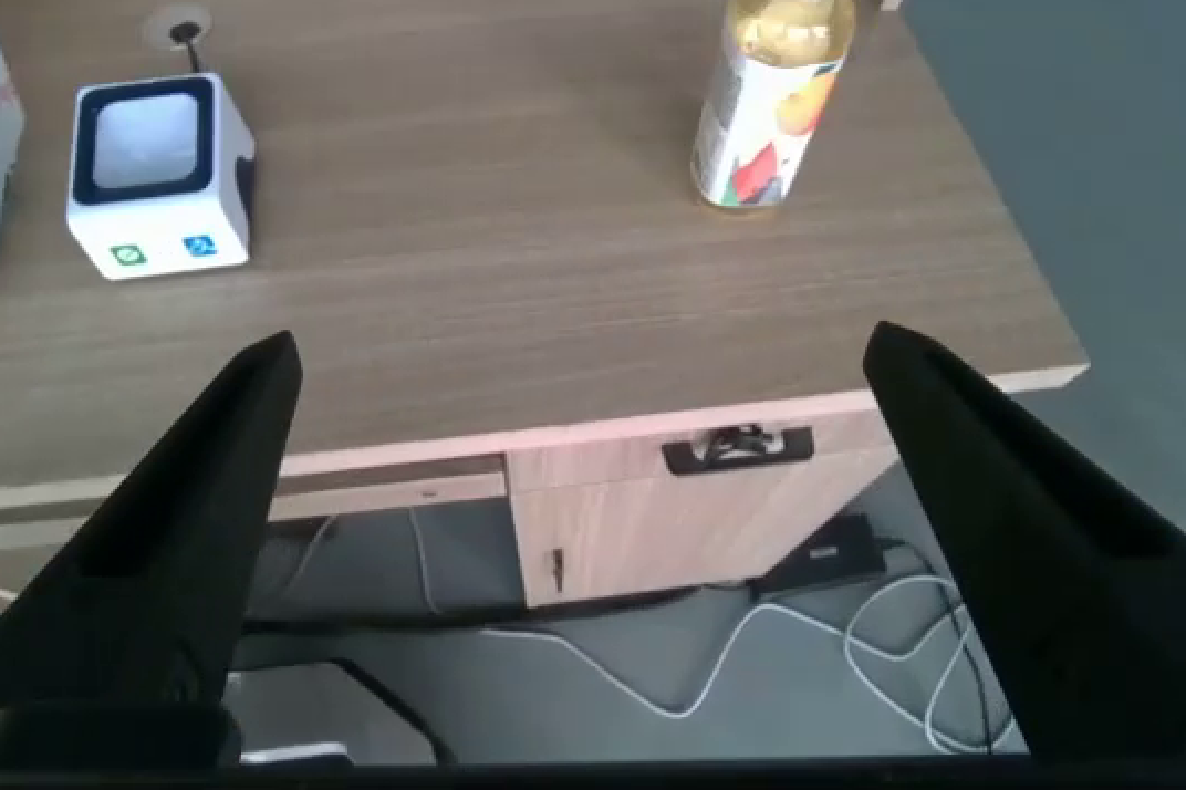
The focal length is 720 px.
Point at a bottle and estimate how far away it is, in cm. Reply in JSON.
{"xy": [786, 36], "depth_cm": 37.3}
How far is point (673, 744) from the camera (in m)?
1.031
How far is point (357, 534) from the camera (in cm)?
112.0
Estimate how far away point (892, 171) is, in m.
0.519
